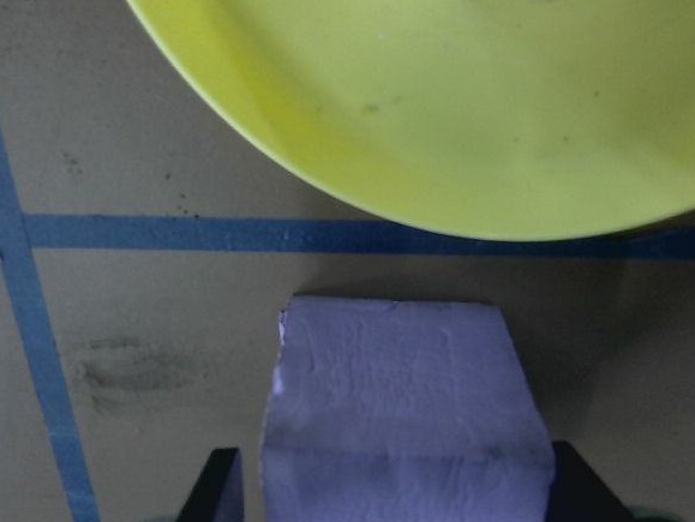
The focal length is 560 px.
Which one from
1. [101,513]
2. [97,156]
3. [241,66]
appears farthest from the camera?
[101,513]

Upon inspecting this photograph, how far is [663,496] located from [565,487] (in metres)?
0.088

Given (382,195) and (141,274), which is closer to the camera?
(382,195)

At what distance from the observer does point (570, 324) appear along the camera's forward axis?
0.533 ft

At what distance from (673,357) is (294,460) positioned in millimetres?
124

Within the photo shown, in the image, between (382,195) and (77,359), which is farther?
(77,359)

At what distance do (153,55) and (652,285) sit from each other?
0.145 m

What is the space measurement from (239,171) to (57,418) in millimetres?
107

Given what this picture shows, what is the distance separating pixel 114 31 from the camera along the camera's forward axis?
0.127 m

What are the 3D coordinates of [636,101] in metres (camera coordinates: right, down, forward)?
(0.067, -0.037, 0.129)

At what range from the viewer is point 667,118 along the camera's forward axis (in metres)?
0.128

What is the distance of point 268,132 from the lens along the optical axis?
0.389ft

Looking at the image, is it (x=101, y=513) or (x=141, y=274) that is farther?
(x=101, y=513)

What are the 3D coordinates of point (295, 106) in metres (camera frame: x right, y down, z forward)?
(-0.012, -0.035, 0.126)

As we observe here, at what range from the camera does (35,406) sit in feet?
0.586

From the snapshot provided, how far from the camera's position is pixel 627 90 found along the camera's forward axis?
0.420 feet

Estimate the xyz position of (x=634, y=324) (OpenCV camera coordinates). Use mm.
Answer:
(84, 19, 162)

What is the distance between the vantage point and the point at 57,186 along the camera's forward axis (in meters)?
0.145

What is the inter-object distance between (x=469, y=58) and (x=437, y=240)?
0.156 ft

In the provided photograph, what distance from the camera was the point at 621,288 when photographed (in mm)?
157

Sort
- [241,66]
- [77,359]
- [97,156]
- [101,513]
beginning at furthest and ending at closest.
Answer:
[101,513] → [77,359] → [97,156] → [241,66]

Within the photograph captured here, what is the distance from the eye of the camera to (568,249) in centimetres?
15.1
